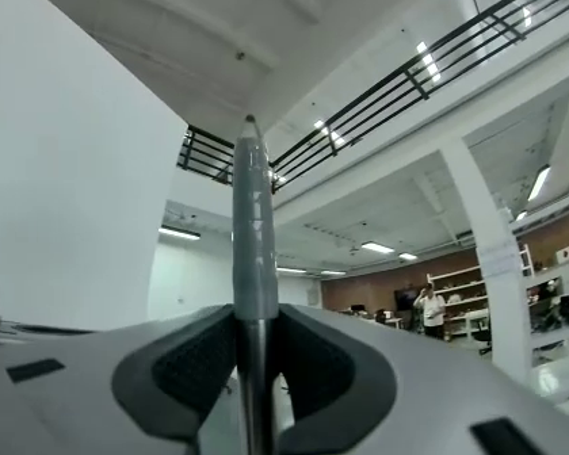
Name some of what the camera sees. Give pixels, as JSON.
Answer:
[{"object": "slim grey metal broom handle", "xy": [251, 245]}]

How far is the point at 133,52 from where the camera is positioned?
9.079 ft

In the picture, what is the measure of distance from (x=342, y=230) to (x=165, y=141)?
3530mm

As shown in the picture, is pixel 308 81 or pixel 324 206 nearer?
pixel 324 206

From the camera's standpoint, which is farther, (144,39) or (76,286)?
(144,39)

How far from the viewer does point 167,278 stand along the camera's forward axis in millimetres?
2947

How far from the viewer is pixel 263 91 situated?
415.3 centimetres

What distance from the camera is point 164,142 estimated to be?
68.3 centimetres

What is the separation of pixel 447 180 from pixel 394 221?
1227mm

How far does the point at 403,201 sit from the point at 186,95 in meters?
5.264

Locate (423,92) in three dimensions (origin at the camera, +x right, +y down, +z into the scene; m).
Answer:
(1.506, -1.351, 1.696)

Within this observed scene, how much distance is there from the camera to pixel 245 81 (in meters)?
4.109

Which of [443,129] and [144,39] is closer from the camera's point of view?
[443,129]

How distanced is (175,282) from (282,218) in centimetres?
202.1

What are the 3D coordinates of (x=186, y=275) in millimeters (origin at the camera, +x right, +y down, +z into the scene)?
(-1599, 828, 3144)

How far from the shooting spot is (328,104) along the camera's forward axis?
4.799m

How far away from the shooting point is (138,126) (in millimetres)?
614

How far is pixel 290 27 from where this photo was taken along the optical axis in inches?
121.09
